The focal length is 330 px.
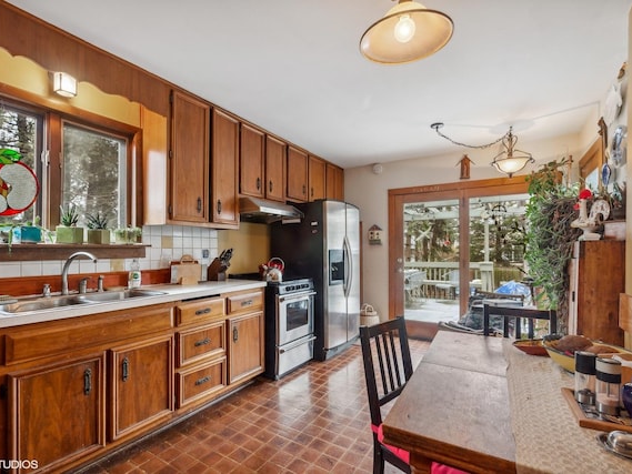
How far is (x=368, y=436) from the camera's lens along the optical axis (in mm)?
2142

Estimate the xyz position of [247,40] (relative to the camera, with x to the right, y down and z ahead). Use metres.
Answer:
(-0.42, -1.20, 1.98)

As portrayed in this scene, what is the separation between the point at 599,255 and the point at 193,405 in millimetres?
2714

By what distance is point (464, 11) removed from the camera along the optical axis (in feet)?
5.83

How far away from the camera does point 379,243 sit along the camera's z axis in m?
4.79

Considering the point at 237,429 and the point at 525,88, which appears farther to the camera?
the point at 525,88

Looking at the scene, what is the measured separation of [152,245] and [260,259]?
148 centimetres

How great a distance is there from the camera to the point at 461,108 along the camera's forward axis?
2.98 m

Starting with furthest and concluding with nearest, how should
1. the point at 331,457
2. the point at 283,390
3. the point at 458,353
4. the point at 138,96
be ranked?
the point at 283,390
the point at 138,96
the point at 331,457
the point at 458,353

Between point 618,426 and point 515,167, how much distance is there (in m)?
2.75

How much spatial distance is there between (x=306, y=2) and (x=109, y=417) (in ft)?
8.18

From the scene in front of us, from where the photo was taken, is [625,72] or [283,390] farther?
[283,390]

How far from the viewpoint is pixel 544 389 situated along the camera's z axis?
1193mm

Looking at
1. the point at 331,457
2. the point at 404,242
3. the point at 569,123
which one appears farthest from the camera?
the point at 404,242

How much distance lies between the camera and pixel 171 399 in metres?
2.15

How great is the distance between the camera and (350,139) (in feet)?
12.4

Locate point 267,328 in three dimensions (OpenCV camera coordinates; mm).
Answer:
(-465, 857, 3076)

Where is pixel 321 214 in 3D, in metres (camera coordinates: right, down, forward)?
(0.05, -0.24, 3.58)

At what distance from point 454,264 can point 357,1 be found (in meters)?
3.49

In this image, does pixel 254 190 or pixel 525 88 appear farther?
pixel 254 190

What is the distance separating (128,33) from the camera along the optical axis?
6.21 ft

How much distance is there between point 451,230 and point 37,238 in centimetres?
427

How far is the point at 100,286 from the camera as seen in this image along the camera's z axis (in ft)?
7.34
